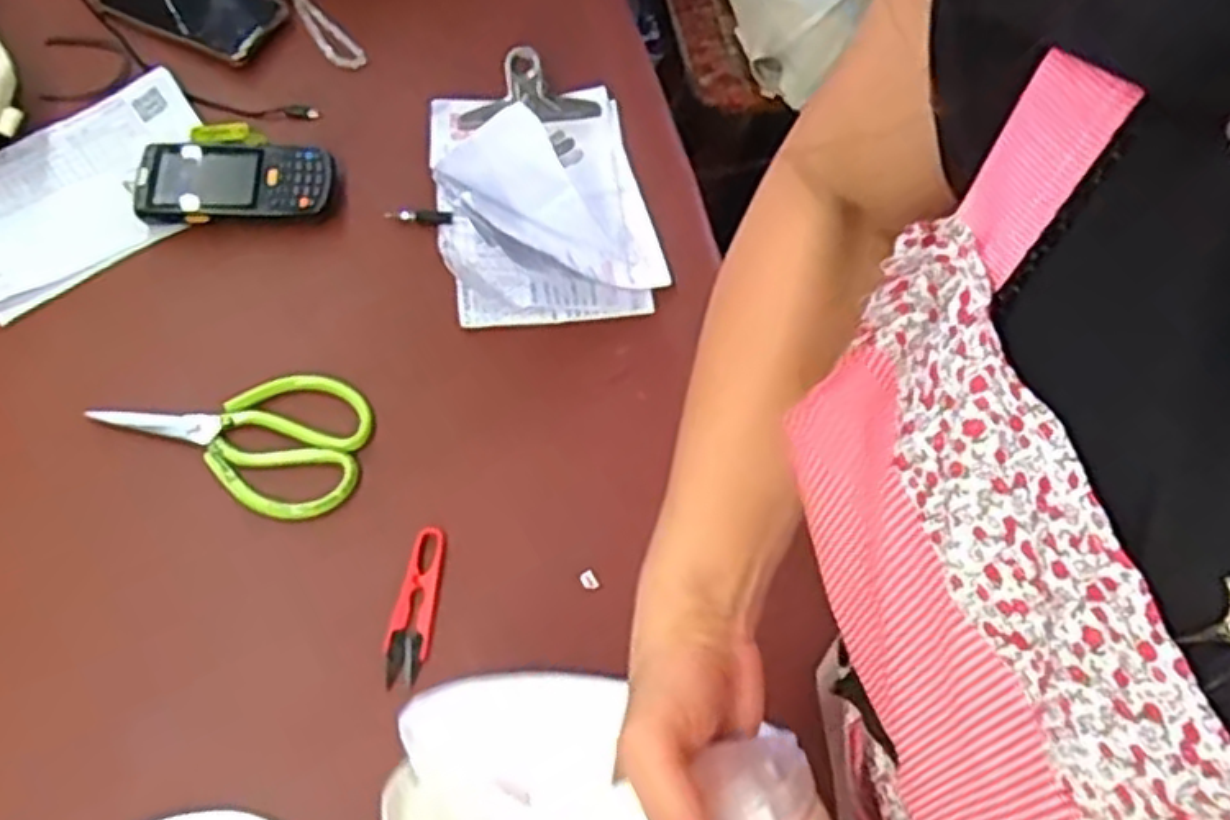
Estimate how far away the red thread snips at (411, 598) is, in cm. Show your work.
Opposite edges: (433, 526), (391, 689)
True size ≈ 11.0 cm
Size in pixels = √((433 − 391)² + (689 − 526)²) = 168 px
Focal length ≈ 970 px
Distance from the camera = focal length × true size ÷ size in pixels = 970 × 11.0 ÷ 168 = 63.5 cm
